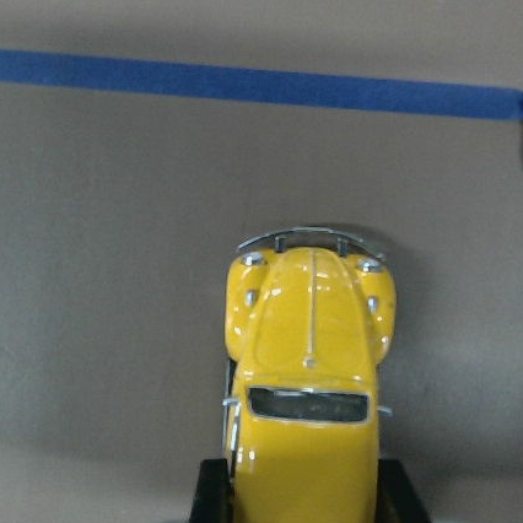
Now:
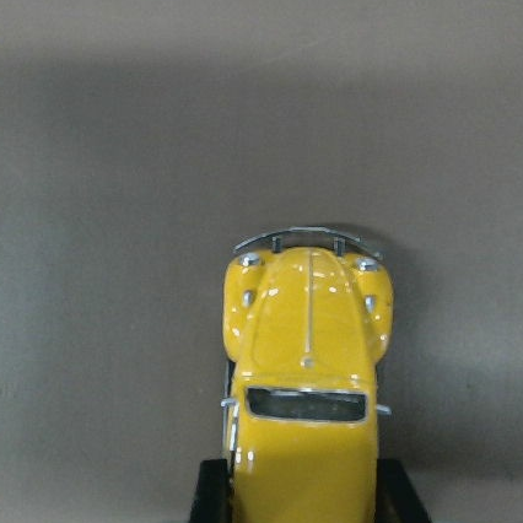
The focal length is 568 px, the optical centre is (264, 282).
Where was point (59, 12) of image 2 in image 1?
[63, 198]
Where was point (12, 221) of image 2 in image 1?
[10, 401]
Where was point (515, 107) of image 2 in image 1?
[507, 308]
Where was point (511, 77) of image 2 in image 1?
[505, 279]
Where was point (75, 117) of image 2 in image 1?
[76, 301]
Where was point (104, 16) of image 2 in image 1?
[108, 204]
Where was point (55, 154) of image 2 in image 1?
[55, 336]
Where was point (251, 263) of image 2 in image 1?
moved
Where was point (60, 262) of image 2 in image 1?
[56, 442]
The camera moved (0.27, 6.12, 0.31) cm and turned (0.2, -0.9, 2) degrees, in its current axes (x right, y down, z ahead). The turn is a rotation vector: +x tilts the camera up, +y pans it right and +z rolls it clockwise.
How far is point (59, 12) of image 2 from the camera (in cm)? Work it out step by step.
In image 1: (63, 198)
Lens distortion: small
With the camera's turn undone = (63, 198) rotated by (-0.2, 0.9, -2) degrees = (70, 207)
Shift in y = 207 - 12 = 195 px
Pixels from centre = 207 - 282 = -75 px
Depth = (focal length * move down - pixels from centre * move ahead) / shift = (568 * 6.12 - (-75) * 0.31) / 195 = (3476.16 - (-23.25)) / 195 = 3499.41 / 195 = 17.9 cm
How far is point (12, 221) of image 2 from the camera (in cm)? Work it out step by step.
In image 1: (10, 401)
Lens distortion: small
With the camera's turn undone = (10, 401) rotated by (-0.2, 0.9, -2) degrees = (25, 411)
Shift in y = 411 - 221 = 190 px
Pixels from centre = 411 - 282 = 129 px
Depth = (focal length * move down - pixels from centre * move ahead) / shift = (568 * 6.12 - 129 * 0.31) / 190 = (3476.16 - 39.99) / 190 = 3436.17 / 190 = 18.1 cm
